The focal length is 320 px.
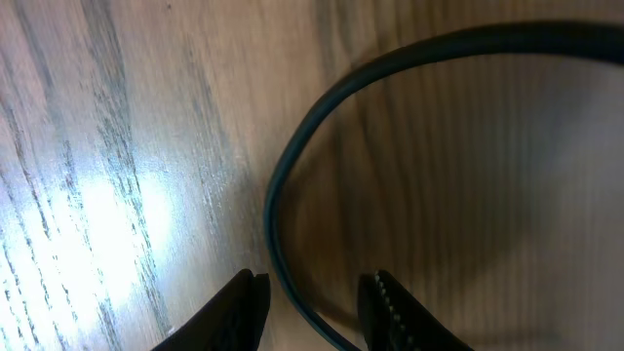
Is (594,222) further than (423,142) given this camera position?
Yes

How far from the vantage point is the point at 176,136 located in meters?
0.10

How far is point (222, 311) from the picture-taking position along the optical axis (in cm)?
6.6

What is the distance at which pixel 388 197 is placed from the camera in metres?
0.12

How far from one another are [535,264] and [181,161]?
15.2 centimetres

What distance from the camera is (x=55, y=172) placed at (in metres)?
0.10

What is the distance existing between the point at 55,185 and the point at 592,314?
22.8cm

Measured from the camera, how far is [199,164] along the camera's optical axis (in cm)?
10.4

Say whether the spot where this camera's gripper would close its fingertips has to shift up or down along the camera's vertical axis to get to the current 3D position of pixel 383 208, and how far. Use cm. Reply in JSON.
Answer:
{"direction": "up", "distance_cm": 2.2}

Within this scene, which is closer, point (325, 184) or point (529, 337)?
point (325, 184)

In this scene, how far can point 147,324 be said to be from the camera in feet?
0.35

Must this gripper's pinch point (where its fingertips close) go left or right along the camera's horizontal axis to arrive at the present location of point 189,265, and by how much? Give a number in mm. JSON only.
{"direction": "left", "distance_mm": 42}

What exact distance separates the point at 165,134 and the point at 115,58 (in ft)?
0.09

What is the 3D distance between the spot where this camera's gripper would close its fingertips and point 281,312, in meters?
0.03

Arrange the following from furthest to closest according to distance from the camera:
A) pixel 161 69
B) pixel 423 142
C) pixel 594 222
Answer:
pixel 594 222 > pixel 423 142 > pixel 161 69

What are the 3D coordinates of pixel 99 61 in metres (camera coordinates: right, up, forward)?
(-0.064, 0.034, 0.094)

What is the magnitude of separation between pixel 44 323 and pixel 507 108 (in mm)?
181

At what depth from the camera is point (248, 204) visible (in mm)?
109

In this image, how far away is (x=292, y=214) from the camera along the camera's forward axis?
4.44 inches

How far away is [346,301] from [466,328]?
58 millimetres

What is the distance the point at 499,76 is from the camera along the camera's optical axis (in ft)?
0.40

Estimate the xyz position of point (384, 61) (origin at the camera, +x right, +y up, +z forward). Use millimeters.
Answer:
(25, 40, 111)

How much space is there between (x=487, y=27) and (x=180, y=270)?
0.463ft

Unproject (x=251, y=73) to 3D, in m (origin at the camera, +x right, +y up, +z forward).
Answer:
(-0.021, 0.034, 0.103)

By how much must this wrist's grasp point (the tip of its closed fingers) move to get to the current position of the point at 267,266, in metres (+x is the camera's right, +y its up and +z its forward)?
(-0.016, 0.001, 0.018)

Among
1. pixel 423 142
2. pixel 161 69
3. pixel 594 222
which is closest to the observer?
pixel 161 69
